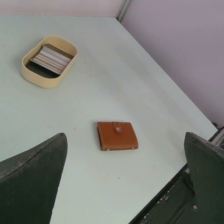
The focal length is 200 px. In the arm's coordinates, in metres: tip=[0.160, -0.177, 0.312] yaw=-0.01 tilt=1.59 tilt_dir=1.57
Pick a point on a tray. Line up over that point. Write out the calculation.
Tray: at (40, 81)
Going straight down, the gripper lands at: (50, 222)
Gap right in the image: about -0.102 m
Gap up in the image: about 0.305 m
Image right, in the arm's axes = (cos(yaw), sin(yaw)) = (cos(-0.01), sin(-0.01)) = (1.000, -0.010)
Image up, in the arm's axes = (-sin(yaw), cos(yaw)) = (0.010, 1.000)
Move = gap right * image right + gap up * image up = -0.102 * (1.000, -0.010) + 0.305 * (0.010, 1.000) = (-0.099, 0.306) m
Goal = tip + move = (0.160, -0.177) + (-0.099, 0.306) = (0.061, 0.129) m
Distance to move = sqrt((-0.099)^2 + 0.306^2) = 0.322 m
Lined up before moving (within 0.02 m)? 0.322 >= 0.02, so no
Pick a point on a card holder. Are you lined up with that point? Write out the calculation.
Card holder: at (117, 135)
Going straight down, the gripper lands at: (50, 222)
Gap right in the image: about 0.118 m
Gap up in the image: about 0.211 m
Image right, in the arm's axes = (cos(yaw), sin(yaw)) = (cos(-0.01), sin(-0.01)) = (1.000, -0.010)
Image up, in the arm's axes = (-sin(yaw), cos(yaw)) = (0.010, 1.000)
Move = gap right * image right + gap up * image up = 0.118 * (1.000, -0.010) + 0.211 * (0.010, 1.000) = (0.120, 0.210) m
Goal = tip + move = (0.160, -0.177) + (0.120, 0.210) = (0.280, 0.033) m
Distance to move = sqrt(0.120^2 + 0.210^2) = 0.242 m
Lined up (within 0.02 m)? 0.242 >= 0.02, so no
